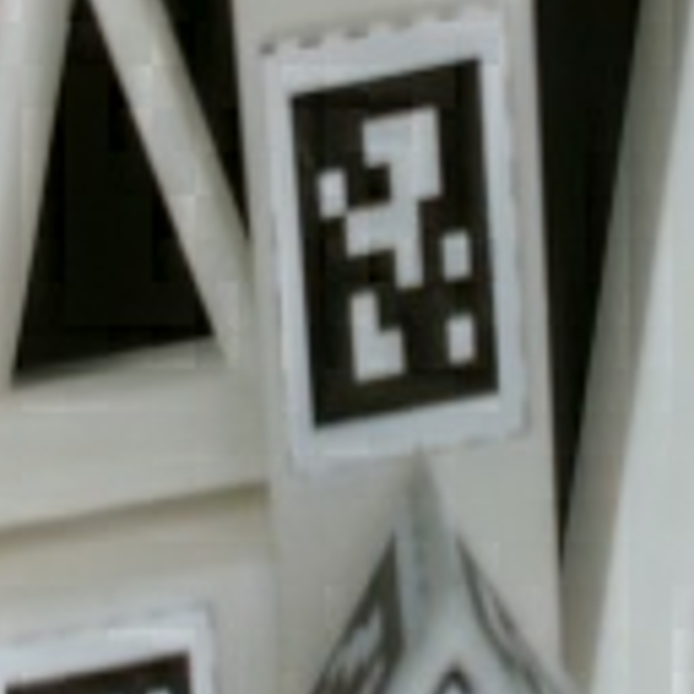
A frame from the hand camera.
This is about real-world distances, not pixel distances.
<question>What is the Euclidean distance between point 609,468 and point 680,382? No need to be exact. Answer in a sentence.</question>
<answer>Measured point to point, point 609,468 and point 680,382 are 17 millimeters apart.</answer>
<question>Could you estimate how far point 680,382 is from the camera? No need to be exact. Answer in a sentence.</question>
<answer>The distance between the lens and point 680,382 is 154 millimeters.</answer>
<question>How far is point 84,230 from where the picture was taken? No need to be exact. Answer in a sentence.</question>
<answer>In this image, the depth of point 84,230 is roughly 187 millimeters.</answer>
